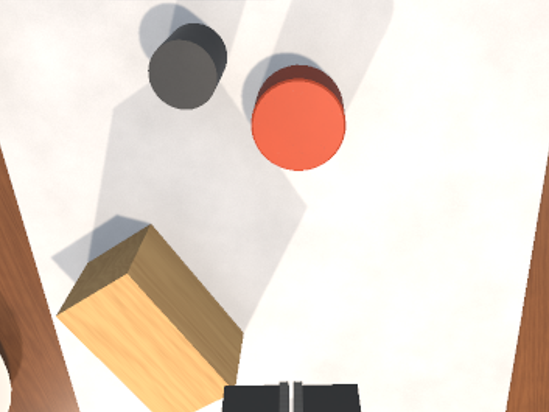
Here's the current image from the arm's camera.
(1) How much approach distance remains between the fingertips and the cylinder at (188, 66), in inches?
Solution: About 7.7 inches.
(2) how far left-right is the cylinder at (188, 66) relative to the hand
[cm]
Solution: Close to 4.5 centimetres to the left.
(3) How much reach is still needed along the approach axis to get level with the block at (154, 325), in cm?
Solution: 17.3 centimetres.
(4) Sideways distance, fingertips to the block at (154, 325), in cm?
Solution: From here, 7.3 centimetres to the left.
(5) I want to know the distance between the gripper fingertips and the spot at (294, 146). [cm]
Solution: Around 20.4 centimetres, I'd say.
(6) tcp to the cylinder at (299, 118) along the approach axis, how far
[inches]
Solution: About 8.0 inches along the axis.
